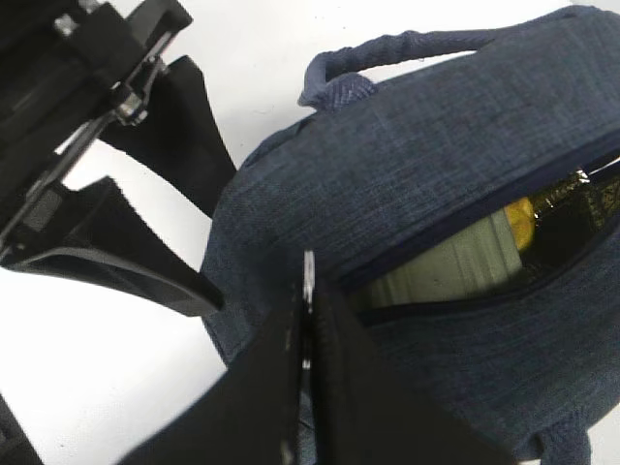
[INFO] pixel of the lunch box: x=456, y=263
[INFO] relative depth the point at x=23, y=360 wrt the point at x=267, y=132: -8 cm
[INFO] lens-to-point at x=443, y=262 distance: 15 cm
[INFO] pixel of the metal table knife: Not in this picture
